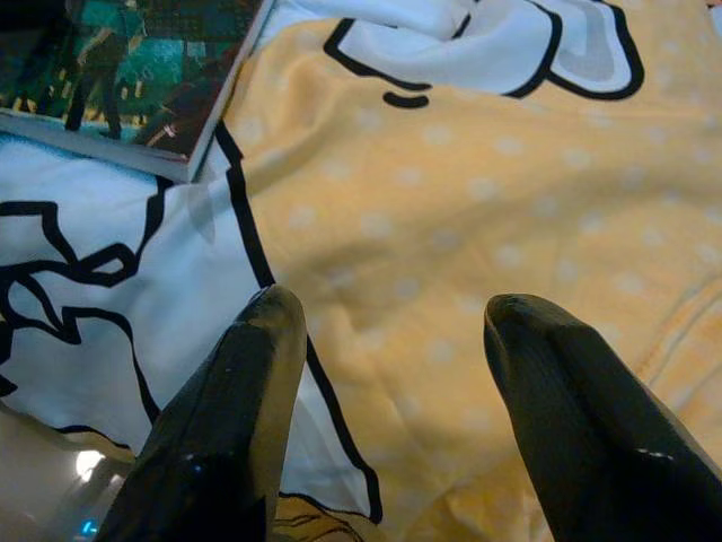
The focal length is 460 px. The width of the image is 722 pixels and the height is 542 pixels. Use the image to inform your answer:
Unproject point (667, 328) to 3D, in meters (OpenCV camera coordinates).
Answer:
(0.128, 0.025, 0.190)

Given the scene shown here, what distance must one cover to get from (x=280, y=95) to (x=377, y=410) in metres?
0.140

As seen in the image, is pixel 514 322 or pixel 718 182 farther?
pixel 718 182

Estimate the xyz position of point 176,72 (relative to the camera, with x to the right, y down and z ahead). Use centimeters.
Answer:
(-7.8, -8.2, 19.3)

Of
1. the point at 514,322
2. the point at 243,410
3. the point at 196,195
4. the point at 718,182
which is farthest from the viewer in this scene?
the point at 718,182

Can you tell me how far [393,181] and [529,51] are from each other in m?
0.106

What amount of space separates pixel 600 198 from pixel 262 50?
166 mm

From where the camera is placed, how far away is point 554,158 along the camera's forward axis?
0.196 metres

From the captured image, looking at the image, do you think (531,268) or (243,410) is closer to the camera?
(243,410)

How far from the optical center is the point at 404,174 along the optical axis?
0.185m

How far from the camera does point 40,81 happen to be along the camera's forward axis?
0.597 ft

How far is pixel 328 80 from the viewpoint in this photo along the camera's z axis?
200 millimetres

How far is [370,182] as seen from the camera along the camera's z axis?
0.603ft

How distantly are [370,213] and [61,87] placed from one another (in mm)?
134

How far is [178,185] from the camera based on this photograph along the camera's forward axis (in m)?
0.182

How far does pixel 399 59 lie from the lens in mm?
212

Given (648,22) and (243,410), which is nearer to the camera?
(243,410)

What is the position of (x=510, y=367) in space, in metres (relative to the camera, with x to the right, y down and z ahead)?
(0.030, 0.020, 0.093)

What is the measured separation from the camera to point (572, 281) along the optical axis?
191mm

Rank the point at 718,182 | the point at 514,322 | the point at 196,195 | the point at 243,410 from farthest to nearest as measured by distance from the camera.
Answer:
the point at 718,182 → the point at 196,195 → the point at 514,322 → the point at 243,410

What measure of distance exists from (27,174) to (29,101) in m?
0.029

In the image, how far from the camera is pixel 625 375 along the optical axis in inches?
2.66
